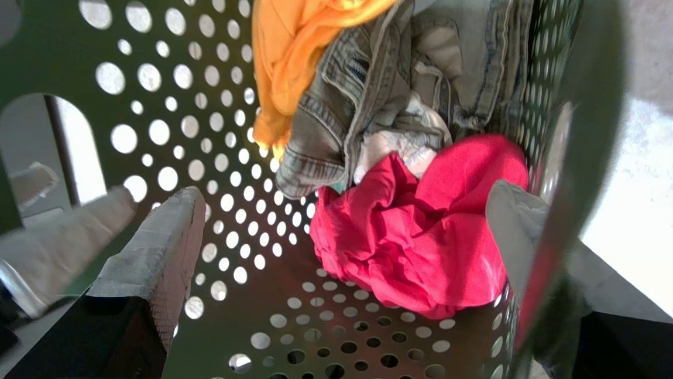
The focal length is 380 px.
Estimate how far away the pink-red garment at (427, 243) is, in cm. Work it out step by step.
Actual span ~ 13.4 cm
Opposite edges: (413, 175), (442, 317)
Apparent span = sqrt((442 - 413)**2 + (317 - 175)**2) = 145 px
Depth = focal length * actual span / apparent span = 380 * 13.4 / 145 = 35.1 cm
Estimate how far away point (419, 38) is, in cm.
36.4
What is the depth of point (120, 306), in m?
0.08
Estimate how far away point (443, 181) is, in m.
0.34
